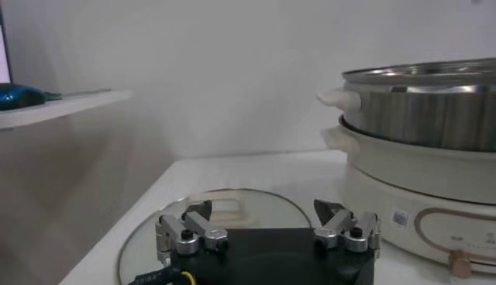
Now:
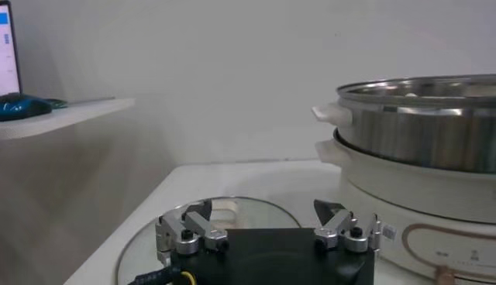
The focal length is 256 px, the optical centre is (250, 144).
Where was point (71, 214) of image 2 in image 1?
[69, 211]
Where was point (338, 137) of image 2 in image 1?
[344, 123]
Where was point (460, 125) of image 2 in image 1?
[474, 103]
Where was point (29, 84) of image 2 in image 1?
[20, 77]
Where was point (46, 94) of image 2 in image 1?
[40, 87]
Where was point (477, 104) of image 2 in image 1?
[492, 80]
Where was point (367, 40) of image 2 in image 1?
[369, 27]
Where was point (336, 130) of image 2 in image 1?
[342, 117]
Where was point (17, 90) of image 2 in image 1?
[7, 81]
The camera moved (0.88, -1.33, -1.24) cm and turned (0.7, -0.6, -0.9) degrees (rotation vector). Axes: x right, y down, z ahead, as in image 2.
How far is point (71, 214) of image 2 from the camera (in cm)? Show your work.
Match in image 1: (69, 211)
Lens distortion: small
Without the rotation = (69, 211) rotated by (-0.7, 0.6, 0.9) degrees = (71, 211)
Disparity in y = 211 - 214 = -3 px, too small to triangulate
Depth ≈ 83.3 cm
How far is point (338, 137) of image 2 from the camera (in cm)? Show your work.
Match in image 1: (344, 123)
Lens distortion: small
Without the rotation = (344, 123) rotated by (-0.7, 0.6, 0.9) degrees = (347, 128)
Disparity in x = 347 - 338 = 9 px, too small to triangulate
Depth ≈ 37.7 cm
